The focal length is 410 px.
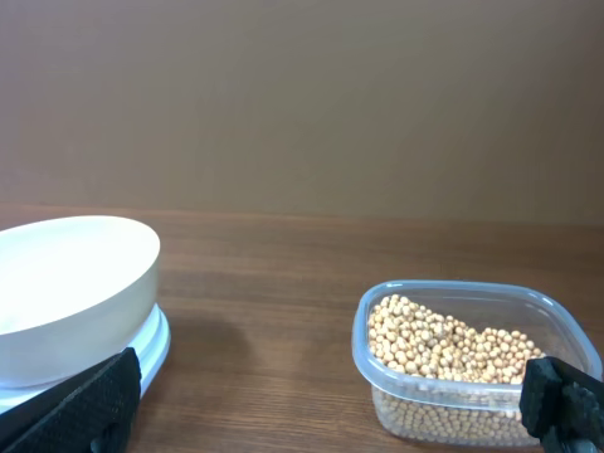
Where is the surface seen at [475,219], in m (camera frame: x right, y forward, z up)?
(0.267, 0.605, 0.011)

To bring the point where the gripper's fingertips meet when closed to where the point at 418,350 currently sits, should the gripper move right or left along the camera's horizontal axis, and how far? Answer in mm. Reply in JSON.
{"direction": "right", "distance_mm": 73}

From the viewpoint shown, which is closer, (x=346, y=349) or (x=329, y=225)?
(x=346, y=349)

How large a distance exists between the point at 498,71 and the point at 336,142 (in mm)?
235

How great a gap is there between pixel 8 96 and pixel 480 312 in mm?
705

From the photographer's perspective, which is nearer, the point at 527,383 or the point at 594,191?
the point at 527,383

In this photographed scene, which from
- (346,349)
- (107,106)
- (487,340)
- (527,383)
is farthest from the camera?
(107,106)

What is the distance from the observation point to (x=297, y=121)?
582 millimetres

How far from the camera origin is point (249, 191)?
0.64m

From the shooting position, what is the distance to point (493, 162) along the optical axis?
56.2cm

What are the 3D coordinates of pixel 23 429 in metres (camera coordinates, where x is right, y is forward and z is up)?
(-0.042, 0.065, -0.031)

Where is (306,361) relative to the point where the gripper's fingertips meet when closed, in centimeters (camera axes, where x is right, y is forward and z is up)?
(-0.4, 26.3, -8.4)

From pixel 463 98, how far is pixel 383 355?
404 mm

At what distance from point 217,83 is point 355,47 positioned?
197 mm

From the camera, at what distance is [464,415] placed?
0.802 ft

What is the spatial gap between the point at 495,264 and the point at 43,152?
68.6 cm

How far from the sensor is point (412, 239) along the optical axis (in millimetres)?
558

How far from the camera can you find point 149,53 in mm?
573

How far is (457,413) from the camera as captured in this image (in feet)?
0.80

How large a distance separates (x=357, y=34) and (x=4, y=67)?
0.50m

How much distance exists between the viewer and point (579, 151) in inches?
21.10

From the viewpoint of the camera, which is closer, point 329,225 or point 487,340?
point 487,340

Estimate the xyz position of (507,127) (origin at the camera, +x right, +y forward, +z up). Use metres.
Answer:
(0.285, 0.538, 0.136)

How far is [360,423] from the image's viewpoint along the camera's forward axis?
0.30m

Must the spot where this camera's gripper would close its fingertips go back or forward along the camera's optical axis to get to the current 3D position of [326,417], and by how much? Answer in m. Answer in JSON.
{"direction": "forward", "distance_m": 0.211}

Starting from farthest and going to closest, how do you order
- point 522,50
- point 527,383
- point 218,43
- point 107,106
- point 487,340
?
point 107,106 > point 218,43 > point 522,50 > point 487,340 > point 527,383

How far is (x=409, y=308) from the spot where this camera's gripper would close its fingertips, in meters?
0.24
